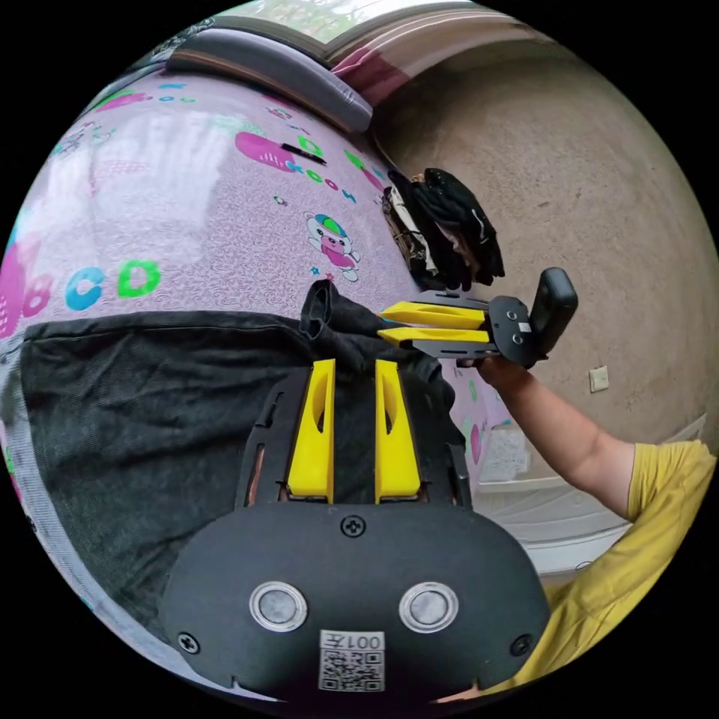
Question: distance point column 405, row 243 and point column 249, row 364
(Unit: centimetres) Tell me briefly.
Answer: 55.4cm or so.

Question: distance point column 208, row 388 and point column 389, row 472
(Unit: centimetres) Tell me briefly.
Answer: 15.9cm or so.

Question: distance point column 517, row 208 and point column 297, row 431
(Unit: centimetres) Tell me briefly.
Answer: 117.0cm or so.

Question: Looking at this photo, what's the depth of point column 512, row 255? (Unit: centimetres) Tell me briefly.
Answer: Close to 72.4cm.

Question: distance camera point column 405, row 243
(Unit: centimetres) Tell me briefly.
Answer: It's roughly 54.4cm from the lens.

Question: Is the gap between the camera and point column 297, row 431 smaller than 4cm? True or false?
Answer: False.

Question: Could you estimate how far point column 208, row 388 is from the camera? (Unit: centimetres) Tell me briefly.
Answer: About 14.6cm from the camera.

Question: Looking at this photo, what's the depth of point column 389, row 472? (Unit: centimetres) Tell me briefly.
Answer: About 6.6cm.

